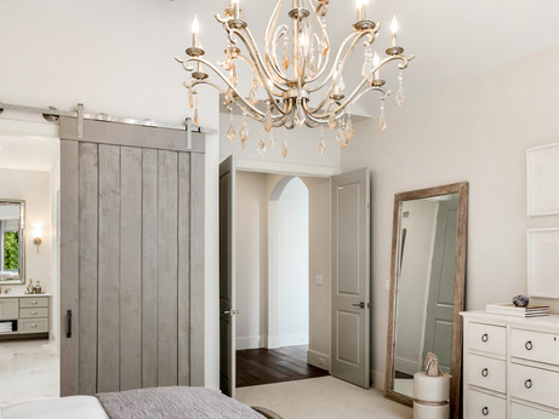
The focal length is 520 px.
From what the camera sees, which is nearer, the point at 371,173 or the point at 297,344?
the point at 371,173

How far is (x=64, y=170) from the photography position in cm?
378

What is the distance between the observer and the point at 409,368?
4588 mm

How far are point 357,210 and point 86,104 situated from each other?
9.04 feet

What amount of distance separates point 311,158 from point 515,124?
236cm

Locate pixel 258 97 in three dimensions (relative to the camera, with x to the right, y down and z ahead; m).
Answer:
(-0.18, -1.00, 4.72)

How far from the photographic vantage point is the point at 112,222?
3874 millimetres

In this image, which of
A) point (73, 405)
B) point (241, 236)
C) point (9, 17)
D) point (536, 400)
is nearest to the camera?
point (73, 405)

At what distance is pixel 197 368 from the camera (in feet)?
13.3

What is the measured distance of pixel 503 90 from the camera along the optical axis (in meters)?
3.90

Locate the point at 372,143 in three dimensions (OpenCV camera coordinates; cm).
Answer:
(96, -67, 533)

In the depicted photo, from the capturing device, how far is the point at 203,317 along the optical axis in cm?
410

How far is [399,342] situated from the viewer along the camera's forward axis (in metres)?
4.74

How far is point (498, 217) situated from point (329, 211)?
235cm

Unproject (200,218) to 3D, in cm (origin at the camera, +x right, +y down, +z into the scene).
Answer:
(-61, 7, 414)

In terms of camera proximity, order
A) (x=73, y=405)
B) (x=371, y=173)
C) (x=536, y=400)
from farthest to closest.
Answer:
(x=371, y=173), (x=536, y=400), (x=73, y=405)

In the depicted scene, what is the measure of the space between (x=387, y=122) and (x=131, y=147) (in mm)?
2481

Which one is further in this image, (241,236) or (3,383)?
(241,236)

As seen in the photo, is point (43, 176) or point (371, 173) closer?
point (371, 173)

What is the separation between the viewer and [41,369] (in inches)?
241

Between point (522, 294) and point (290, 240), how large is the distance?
13.7 feet

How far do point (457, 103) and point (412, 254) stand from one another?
138 centimetres

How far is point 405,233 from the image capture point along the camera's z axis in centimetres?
481
